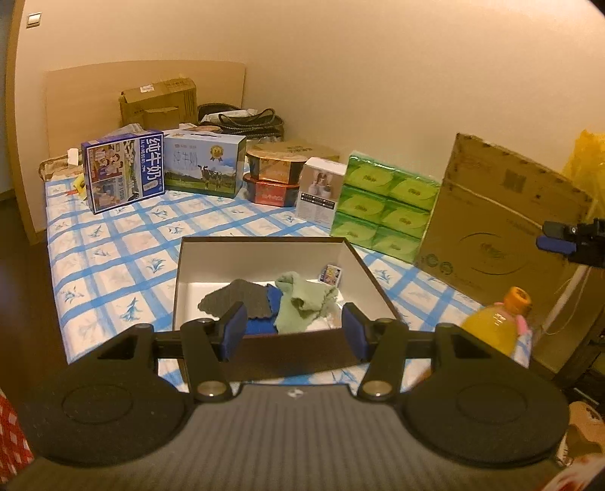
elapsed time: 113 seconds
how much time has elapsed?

113 seconds

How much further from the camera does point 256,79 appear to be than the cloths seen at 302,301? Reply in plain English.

Point 256,79 sits deeper in the scene than the cloths seen at 302,301, by 1.213 m.

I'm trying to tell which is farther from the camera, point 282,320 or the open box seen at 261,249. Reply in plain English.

Looking at point 282,320 and the open box seen at 261,249, the one further back is the open box seen at 261,249.

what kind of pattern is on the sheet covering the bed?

blue and white checks

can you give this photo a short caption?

A robot gripper reaches toward an open box of cloths on a bed cluttered with packages.

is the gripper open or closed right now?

The gripper is open, with its two fingers spread apart.

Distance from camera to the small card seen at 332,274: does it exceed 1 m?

No.

